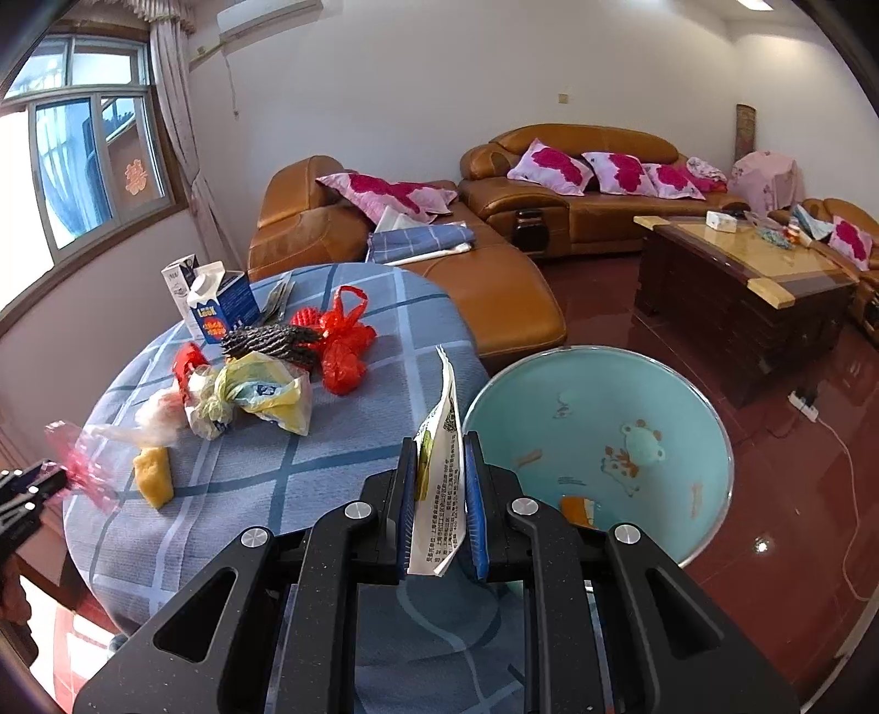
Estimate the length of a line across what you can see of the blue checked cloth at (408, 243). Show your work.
True size ~ 37.9 cm
Edges: (367, 250), (472, 233)
Apparent size = sqrt((472 - 367)**2 + (250 - 233)**2) = 106 px
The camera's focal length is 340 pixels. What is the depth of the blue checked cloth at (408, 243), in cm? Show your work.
Depth = focal length * true size / apparent size = 340 * 37.9 / 106 = 121.6 cm
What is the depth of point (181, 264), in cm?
37.6
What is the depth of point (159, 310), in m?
1.533
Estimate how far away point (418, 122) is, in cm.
210.3
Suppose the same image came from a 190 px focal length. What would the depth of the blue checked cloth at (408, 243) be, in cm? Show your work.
Depth = focal length * true size / apparent size = 190 * 37.9 / 106 = 67.9 cm
